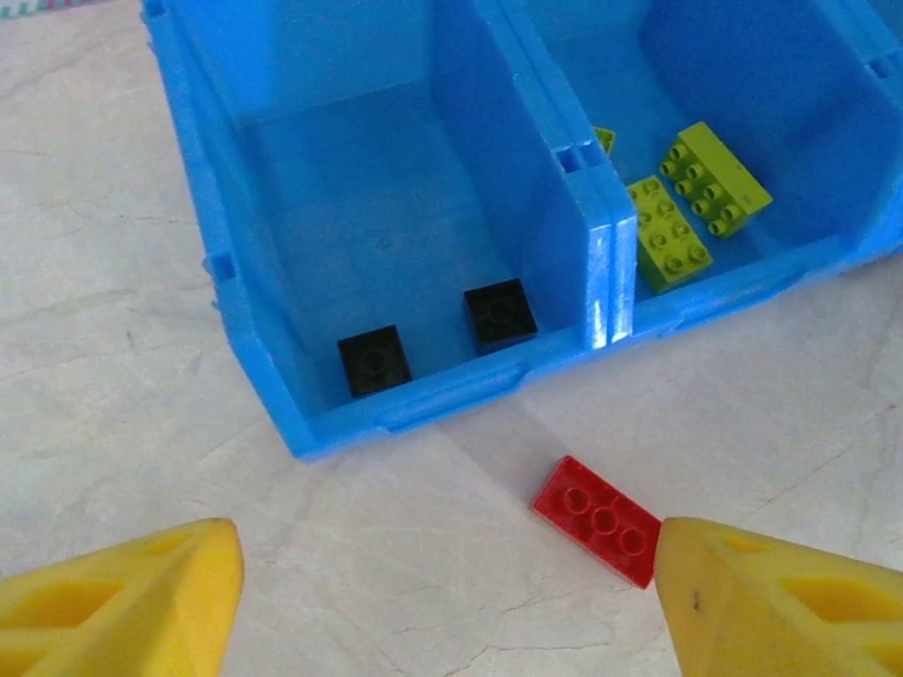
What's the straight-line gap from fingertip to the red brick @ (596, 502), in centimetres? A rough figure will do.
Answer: 20 centimetres
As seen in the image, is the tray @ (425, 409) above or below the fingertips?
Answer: above
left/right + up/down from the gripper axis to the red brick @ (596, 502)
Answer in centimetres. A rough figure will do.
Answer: 7 centimetres to the right and 12 centimetres down
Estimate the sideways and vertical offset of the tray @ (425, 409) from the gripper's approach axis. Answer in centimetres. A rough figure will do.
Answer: 1 centimetre to the left and 7 centimetres down
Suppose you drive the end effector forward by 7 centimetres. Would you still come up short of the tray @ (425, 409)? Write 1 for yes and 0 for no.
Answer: 1
